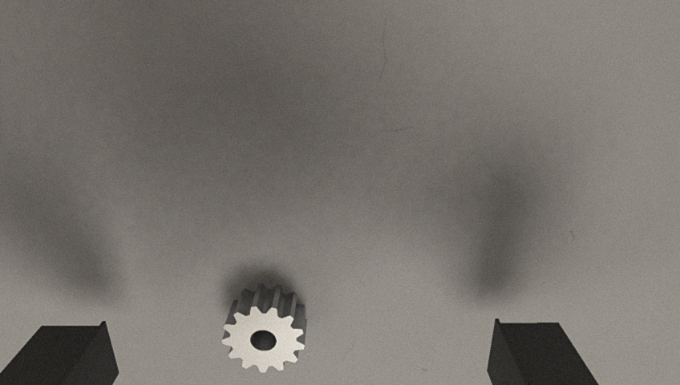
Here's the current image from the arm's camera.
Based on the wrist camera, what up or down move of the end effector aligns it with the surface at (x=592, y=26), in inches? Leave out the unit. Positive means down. -2.9
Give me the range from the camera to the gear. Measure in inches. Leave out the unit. 4.7
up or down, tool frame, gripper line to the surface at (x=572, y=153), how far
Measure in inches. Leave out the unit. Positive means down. -1.8
